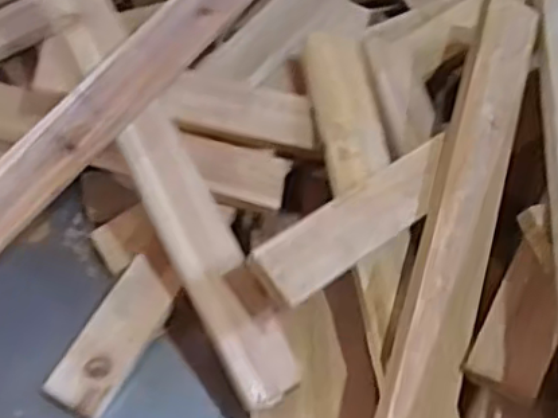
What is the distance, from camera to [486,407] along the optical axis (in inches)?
22.74

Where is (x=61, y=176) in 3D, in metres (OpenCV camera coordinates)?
(-0.172, -0.025, 0.582)

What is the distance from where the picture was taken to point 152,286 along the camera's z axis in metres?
0.636

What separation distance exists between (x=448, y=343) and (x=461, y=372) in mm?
23

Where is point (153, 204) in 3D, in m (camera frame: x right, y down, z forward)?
(-0.103, -0.003, 0.615)

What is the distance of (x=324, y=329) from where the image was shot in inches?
25.75

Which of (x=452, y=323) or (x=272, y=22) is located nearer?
(x=452, y=323)

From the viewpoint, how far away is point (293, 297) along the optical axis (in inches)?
22.15

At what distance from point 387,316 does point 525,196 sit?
5.99 inches

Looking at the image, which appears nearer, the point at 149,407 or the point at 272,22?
the point at 149,407

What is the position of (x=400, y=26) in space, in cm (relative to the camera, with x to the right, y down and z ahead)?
(11.9, -18.6, 80.4)

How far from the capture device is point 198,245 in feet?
2.007

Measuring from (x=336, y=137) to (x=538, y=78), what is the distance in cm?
19.3

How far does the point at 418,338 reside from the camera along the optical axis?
0.580 meters

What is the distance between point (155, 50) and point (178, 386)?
0.285m

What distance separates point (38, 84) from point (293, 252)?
268mm

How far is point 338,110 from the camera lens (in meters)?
0.698

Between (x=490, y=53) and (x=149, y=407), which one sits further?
(x=490, y=53)

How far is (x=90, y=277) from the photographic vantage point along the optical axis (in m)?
0.684

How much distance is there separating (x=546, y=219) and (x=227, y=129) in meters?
0.263

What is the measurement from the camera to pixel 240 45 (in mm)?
760
